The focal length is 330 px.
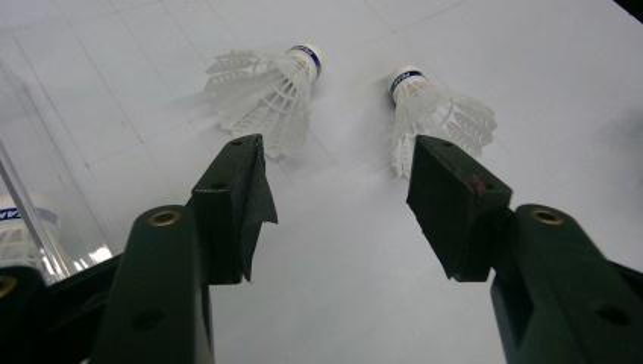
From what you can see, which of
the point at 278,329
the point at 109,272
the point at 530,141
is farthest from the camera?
the point at 530,141

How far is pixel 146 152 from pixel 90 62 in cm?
7.5

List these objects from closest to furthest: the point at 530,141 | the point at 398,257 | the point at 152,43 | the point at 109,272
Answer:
the point at 109,272, the point at 398,257, the point at 152,43, the point at 530,141

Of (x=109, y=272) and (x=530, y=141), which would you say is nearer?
(x=109, y=272)

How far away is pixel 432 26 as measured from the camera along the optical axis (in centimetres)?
28.5

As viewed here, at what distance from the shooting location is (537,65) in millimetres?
292

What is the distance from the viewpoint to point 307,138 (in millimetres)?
213

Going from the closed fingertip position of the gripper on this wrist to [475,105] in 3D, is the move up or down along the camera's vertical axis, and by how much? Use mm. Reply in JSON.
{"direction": "up", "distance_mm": 38}

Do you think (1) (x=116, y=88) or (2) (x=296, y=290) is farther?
(1) (x=116, y=88)

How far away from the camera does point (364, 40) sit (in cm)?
26.1

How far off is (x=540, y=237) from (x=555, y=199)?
20.6 centimetres

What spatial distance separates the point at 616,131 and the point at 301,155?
272 millimetres

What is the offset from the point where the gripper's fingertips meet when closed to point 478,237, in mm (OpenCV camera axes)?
(35, 18, -25)

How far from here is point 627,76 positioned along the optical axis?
1.012 feet

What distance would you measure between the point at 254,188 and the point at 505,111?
0.781ft

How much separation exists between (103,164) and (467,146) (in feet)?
0.71

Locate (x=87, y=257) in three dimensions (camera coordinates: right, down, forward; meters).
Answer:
(-0.115, 0.036, 0.160)

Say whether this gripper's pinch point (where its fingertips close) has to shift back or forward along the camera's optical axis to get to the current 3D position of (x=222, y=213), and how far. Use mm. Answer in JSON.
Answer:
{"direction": "back", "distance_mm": 29}

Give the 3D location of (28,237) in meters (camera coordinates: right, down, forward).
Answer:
(-0.118, 0.022, 0.131)

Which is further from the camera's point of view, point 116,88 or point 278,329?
point 116,88

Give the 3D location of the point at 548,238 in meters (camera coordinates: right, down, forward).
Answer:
(0.047, 0.012, 0.068)

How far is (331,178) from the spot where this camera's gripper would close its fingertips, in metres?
0.10

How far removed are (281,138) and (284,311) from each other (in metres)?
0.10

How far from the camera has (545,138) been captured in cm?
25.7

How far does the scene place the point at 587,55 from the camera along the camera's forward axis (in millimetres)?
312

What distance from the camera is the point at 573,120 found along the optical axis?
272 millimetres

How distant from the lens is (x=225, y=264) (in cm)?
8.3
